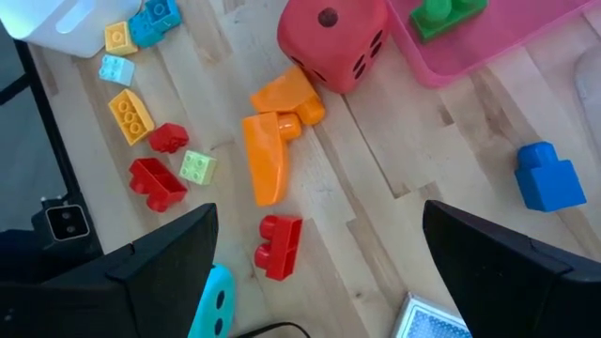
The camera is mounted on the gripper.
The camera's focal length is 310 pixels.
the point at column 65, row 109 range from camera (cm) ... 42
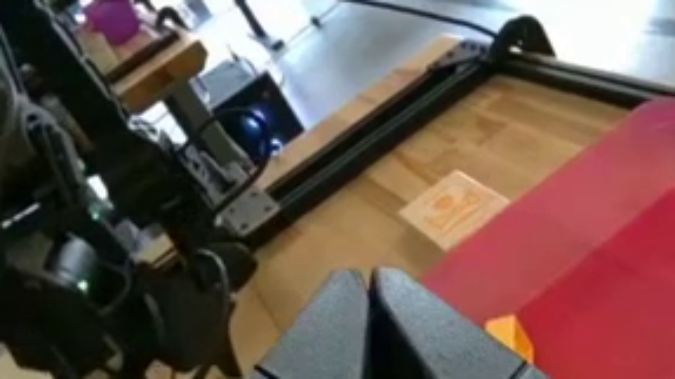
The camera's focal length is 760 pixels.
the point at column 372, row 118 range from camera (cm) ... 88
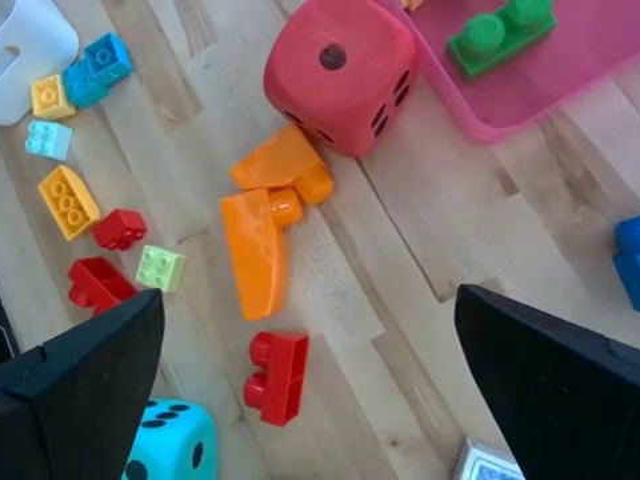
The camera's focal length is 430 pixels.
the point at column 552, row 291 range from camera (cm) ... 31
